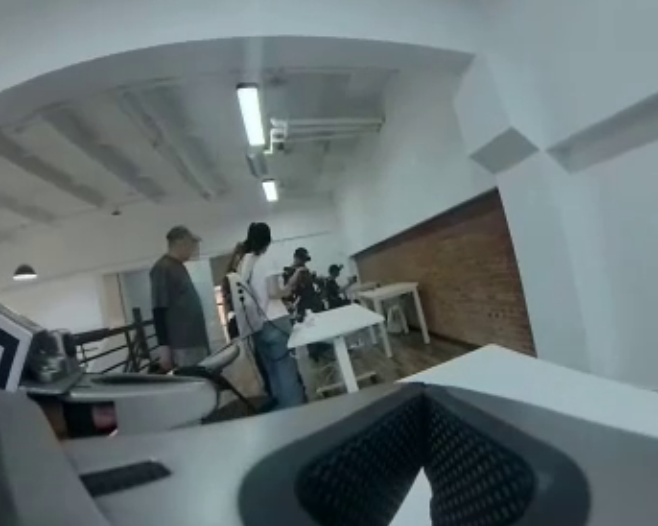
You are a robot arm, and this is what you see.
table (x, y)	x=641, y=406
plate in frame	N
